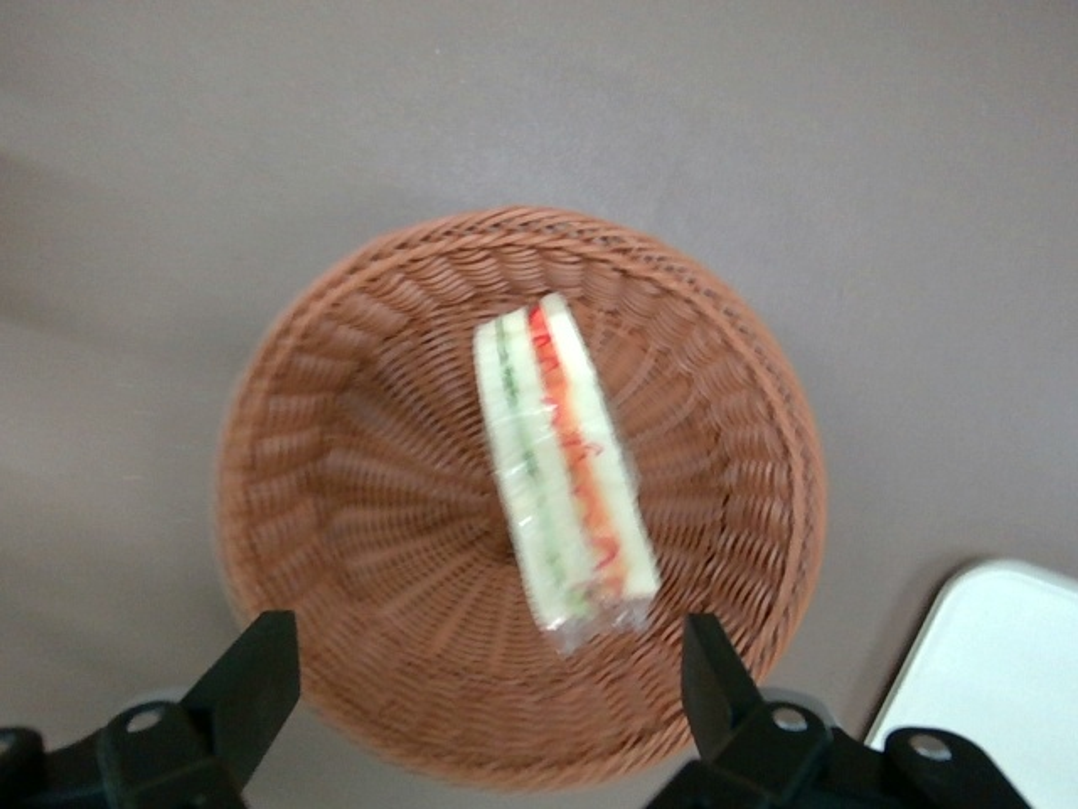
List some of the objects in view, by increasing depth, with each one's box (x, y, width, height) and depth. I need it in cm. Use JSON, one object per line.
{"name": "brown wicker basket", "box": [219, 207, 606, 582], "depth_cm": 35.4}
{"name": "white tray", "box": [867, 561, 211, 248], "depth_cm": 38.2}

